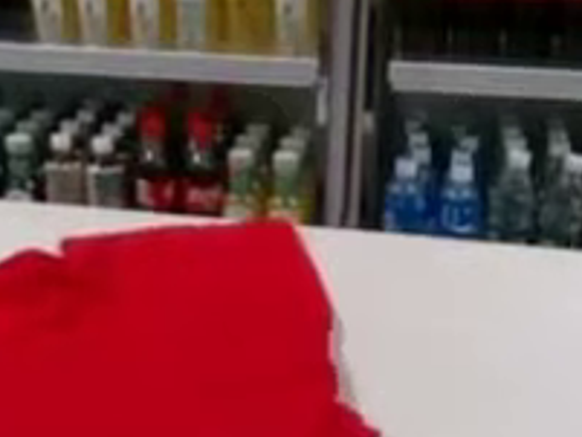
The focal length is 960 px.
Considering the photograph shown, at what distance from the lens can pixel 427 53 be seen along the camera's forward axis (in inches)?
55.08

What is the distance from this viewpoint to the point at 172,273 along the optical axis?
0.566 m

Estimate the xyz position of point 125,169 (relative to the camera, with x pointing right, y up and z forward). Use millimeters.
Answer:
(-257, 73, 1531)

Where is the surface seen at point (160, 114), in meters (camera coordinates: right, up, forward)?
(-0.203, 0.158, 1.540)

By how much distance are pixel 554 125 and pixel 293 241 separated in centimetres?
107.6

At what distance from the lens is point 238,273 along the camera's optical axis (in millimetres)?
563

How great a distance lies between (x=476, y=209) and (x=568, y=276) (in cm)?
88.6

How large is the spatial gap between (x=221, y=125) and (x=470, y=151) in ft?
1.289

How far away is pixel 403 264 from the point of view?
58.7 centimetres

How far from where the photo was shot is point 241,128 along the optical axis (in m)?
1.623

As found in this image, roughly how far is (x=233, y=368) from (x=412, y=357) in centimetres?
9.3

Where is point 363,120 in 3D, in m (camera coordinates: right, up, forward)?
(0.100, 0.132, 1.356)

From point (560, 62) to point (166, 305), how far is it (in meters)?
0.991

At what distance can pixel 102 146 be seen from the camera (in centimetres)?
153.0

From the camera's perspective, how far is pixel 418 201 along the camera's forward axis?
146.0 centimetres

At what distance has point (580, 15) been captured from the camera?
1.368m

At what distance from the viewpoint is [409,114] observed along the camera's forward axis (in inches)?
64.79

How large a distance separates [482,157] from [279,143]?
328mm
